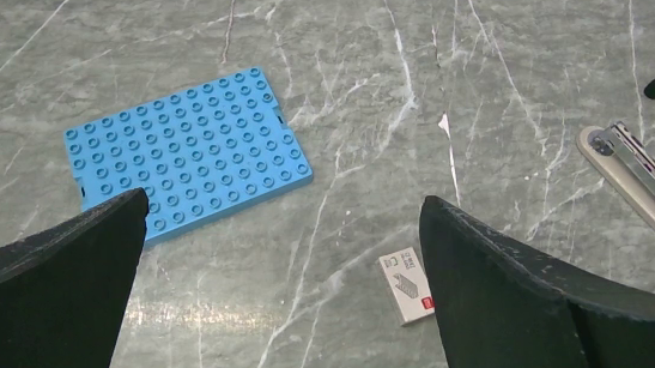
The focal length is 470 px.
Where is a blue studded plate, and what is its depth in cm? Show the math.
Pixel: (211, 150)
Edges: (81, 196), (287, 126)
Span in pixels = sqrt((287 - 81)^2 + (196 - 126)^2) = 218 px
Actual span ≈ 18.6 cm
Distance from the camera = focal length * actual span / span in pixels = 470 * 18.6 / 218 = 40.1 cm
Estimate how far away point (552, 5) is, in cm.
54.3
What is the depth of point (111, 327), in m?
0.123
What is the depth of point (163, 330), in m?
0.365
